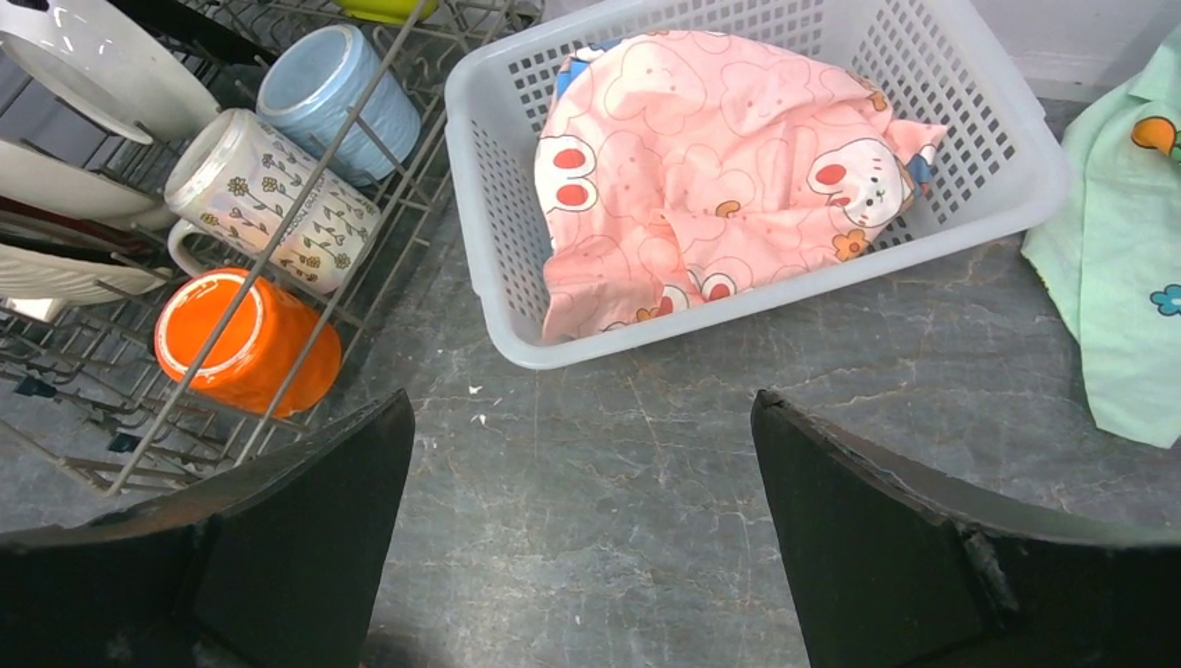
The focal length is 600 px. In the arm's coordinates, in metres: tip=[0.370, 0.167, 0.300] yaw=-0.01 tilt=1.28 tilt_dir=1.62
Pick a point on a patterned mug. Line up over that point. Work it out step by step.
Patterned mug: pixel (240, 174)
Spot straight below the gripper: (665, 518)
Error right in the picture ≈ -0.252 m
Error up in the picture ≈ 0.201 m
Picture right, in the arm's axes = (cos(yaw), sin(yaw)) = (cos(-0.01), sin(-0.01)) = (1.000, -0.010)
Picture up, in the arm's axes = (-sin(yaw), cos(yaw)) = (0.010, 1.000)
Move = error right × picture right + error up × picture up = -0.252 × (1.000, -0.010) + 0.201 × (0.010, 1.000) = (-0.250, 0.204) m
New position = tip + move = (0.370, 0.167) + (-0.250, 0.204) = (0.120, 0.371) m
Length of the move = √((-0.250)² + 0.204²) = 0.323 m
Lined up before moving (within 0.02 m)? 0.323 ≥ 0.02, so no
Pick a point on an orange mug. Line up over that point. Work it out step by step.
Orange mug: pixel (248, 365)
Spot straight below the gripper: (665, 518)
Error right in the picture ≈ -0.247 m
Error up in the picture ≈ 0.085 m
Picture right, in the arm's axes = (cos(yaw), sin(yaw)) = (cos(-0.01), sin(-0.01)) = (1.000, -0.010)
Picture up, in the arm's axes = (-sin(yaw), cos(yaw)) = (0.010, 1.000)
Move = error right × picture right + error up × picture up = -0.247 × (1.000, -0.010) + 0.085 × (0.010, 1.000) = (-0.246, 0.087) m
New position = tip + move = (0.370, 0.167) + (-0.246, 0.087) = (0.124, 0.254) m
Length of the move = √((-0.246)² + 0.087²) = 0.261 m
Lined up before moving (within 0.02 m)? 0.261 ≥ 0.02, so no
